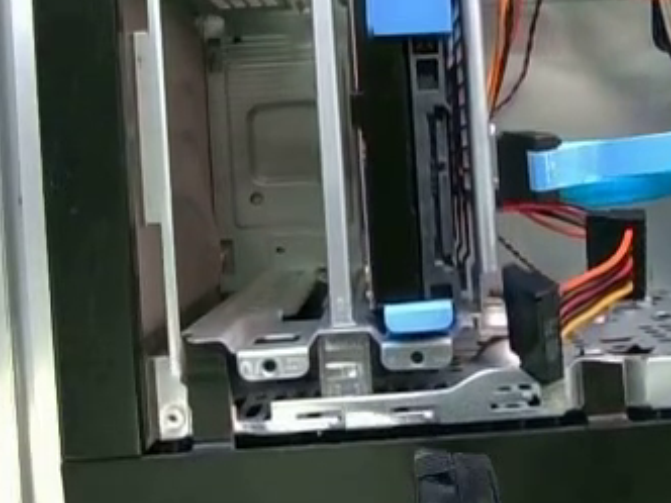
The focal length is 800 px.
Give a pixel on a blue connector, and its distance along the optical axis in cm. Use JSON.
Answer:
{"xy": [621, 166], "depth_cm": 15.5}

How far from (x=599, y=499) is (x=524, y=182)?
77 millimetres

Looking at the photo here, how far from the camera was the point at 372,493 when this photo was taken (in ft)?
0.61

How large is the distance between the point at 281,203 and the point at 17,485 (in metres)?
0.17

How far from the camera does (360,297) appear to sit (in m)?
0.20

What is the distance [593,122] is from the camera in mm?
339

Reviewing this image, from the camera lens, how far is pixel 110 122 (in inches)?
7.14

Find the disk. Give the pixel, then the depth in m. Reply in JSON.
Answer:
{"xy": [407, 83], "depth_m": 0.196}

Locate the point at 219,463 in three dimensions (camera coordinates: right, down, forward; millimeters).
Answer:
(-25, 47, 187)

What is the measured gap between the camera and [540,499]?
18.2 cm

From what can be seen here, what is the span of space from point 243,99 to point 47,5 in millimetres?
170

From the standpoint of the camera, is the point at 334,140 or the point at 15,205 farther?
the point at 15,205

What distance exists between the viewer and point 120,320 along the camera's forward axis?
18.5 cm

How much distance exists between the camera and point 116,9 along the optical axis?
180 mm

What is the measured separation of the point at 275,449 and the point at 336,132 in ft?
0.25

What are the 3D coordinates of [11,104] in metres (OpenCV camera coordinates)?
(-0.142, -0.066, 0.360)

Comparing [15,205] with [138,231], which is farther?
[15,205]

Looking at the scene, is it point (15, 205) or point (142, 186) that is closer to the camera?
point (142, 186)

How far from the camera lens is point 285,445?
187mm
